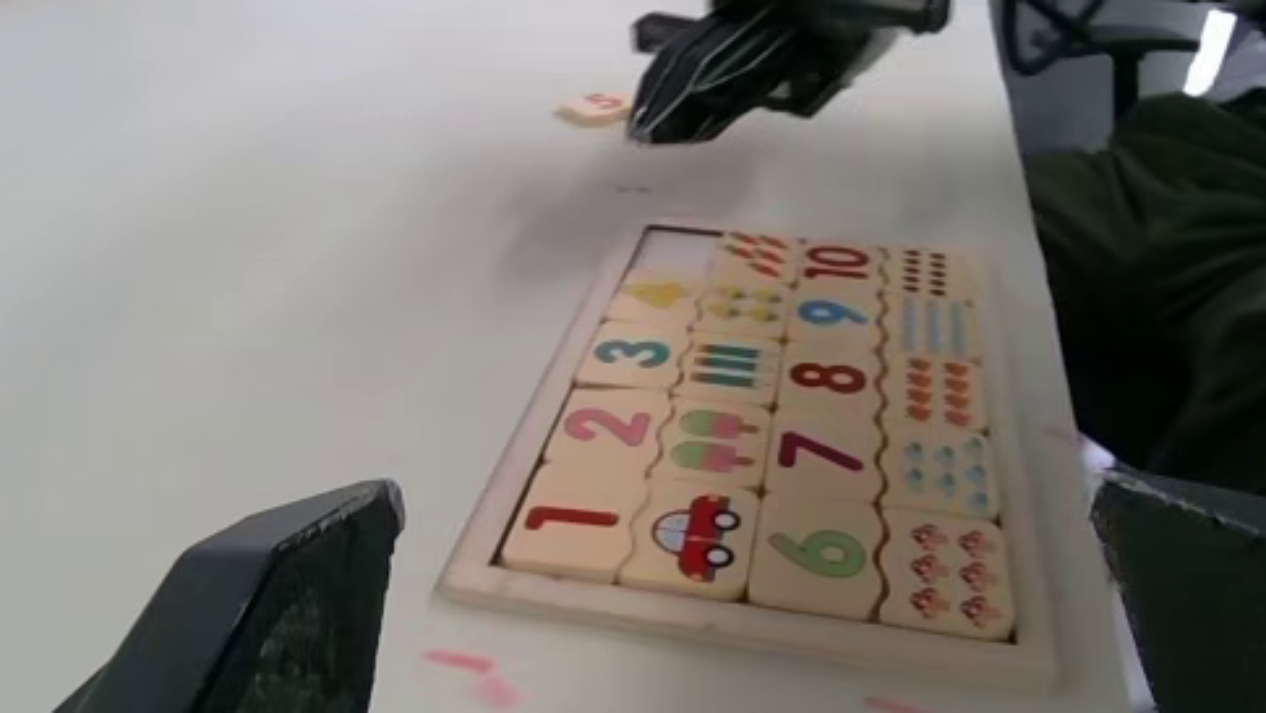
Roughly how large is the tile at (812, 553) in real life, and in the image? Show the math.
Physical size: about 2.7 cm
Endpoints: (757, 546), (876, 563)
Size in the image = sqrt((876 - 757)^2 + (563 - 546)^2) = 120 px
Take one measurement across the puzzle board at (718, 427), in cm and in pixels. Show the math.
Physical size: about 13.0 cm
Endpoints: (534, 398), (1024, 477)
Size in the image = sqrt((1024 - 534)^2 + (477 - 398)^2) = 496 px
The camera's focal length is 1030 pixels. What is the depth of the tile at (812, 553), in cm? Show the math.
Distance from the camera = focal length * physical size / size in the image = 1030 * 2.7 / 120 = 23.2 cm
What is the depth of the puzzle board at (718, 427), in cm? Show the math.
Distance from the camera = focal length * physical size / size in the image = 1030 * 13.0 / 496 = 27.0 cm
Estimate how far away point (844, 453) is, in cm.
26.2
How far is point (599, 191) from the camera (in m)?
0.407
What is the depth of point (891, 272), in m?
0.345
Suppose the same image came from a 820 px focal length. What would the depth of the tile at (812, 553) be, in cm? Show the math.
Distance from the camera = focal length * physical size / size in the image = 820 * 2.7 / 120 = 18.4 cm
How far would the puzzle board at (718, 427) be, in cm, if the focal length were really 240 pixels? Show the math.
Distance from the camera = focal length * physical size / size in the image = 240 * 13.0 / 496 = 6.3 cm
